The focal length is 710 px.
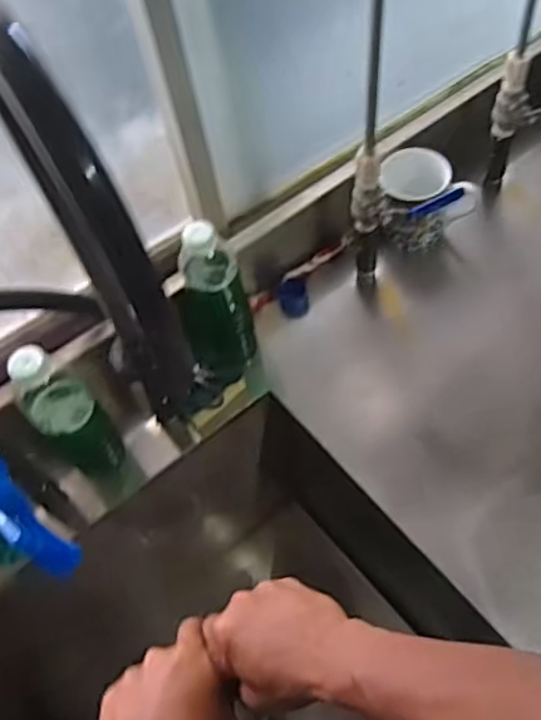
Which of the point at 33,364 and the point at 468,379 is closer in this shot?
the point at 33,364

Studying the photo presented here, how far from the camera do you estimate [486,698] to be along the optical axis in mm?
406

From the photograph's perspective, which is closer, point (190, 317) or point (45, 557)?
point (45, 557)

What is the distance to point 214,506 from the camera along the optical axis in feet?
3.690

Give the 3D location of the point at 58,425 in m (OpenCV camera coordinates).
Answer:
(-0.199, 0.063, 0.718)

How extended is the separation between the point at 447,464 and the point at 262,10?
53.8 cm

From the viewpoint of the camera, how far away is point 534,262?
37.56 inches

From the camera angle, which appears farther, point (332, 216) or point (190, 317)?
point (332, 216)

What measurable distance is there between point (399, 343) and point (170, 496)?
1.450 ft

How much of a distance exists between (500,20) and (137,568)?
3.131 feet

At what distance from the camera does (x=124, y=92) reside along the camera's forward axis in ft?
2.545

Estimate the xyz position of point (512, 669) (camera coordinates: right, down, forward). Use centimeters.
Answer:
(14.2, 18.0, 40.4)

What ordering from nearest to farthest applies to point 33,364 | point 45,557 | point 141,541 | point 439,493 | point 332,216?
point 45,557 < point 33,364 < point 439,493 < point 332,216 < point 141,541

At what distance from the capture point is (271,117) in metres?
0.874

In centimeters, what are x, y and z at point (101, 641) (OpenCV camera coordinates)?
(-23.3, 39.8, 105.6)

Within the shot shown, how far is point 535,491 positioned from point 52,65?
0.647 metres

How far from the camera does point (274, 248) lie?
2.905 feet

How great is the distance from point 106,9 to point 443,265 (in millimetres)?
514

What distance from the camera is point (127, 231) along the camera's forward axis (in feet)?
1.191

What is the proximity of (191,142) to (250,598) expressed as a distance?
0.497 meters

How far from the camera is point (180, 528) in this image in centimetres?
111.3

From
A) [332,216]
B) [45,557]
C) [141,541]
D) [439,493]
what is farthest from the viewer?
[141,541]

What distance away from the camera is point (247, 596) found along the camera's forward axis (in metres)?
0.567
